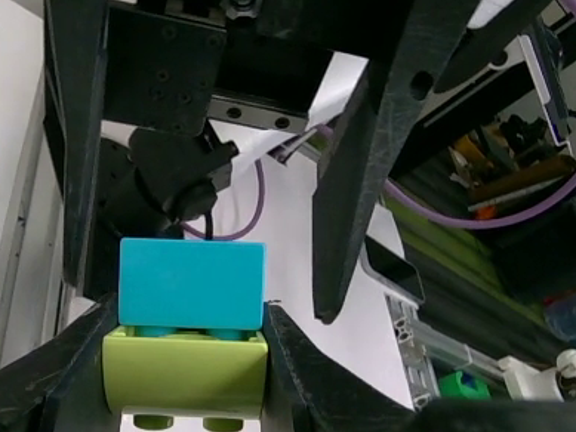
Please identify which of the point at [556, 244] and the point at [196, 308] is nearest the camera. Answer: the point at [196, 308]
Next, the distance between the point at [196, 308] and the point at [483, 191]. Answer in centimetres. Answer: about 471.4 cm
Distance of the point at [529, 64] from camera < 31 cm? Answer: no
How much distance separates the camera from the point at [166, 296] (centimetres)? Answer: about 12.4 cm
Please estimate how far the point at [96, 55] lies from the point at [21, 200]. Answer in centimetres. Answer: about 38.7 cm
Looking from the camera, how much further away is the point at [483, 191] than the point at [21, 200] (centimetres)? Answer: about 409.8 cm
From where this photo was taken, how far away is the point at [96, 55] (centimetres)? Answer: about 16.1 cm
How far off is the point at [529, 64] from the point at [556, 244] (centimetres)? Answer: about 401.0 cm
